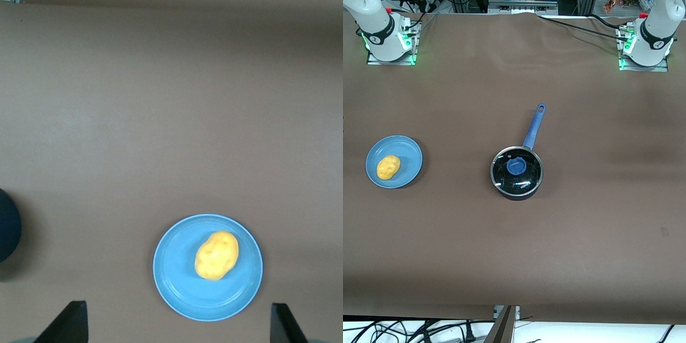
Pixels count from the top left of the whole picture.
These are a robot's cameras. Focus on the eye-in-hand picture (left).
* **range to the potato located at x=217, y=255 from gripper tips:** 38.2 centimetres.
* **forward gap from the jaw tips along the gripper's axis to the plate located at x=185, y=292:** 40.9 centimetres.
